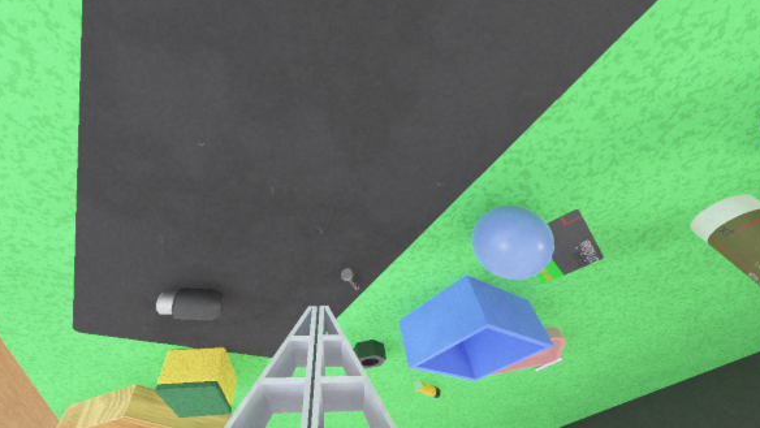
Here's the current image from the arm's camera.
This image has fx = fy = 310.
Q1. Quick one: lateral offset from the jaws to the plug? Answer in a sentence.
A1. Seen from the wrist camera, the plug is offset from the fingertips by 0.106 meters to the left.

Q2. How far would the fingers have to move in a straight line to touch the bolt? Answer in a sentence.
A2. The Euclidean distance from the gripper fingertips to the bolt is 0.123 meters.

Q3. right of the claw: the nut? Answer yes or no.
A3. Yes.

Q4. what's the forward distance to the nut from the fingertips along the tool axis
Answer in a sentence.
A4. Along the tool axis, the nut sits beyond the tool tip by 0.088 meters.

Q5. What's the approach-axis offset to the sponge from the fingertips? Answer in a sentence.
A5. In the pointing direction, the distance still to close between the jaws and the sponge is 0.058 meters.

Q6. 0.22 meters forward along the gripper axis — would that still leave it short of the battery? Answer yes or no.
A6. No.

Q7. Which of the card and the ball is closer to the fingertips of the robot arm? Answer in a sentence.
A7. The fingertips lie closer to one of the card and the ball: the ball.

Q8. Identify whether the surface at (81,37) is left or right of the gripper in the image. Answer in a sentence.
A8. To reach the surface at (81,37), the hand has to go left.

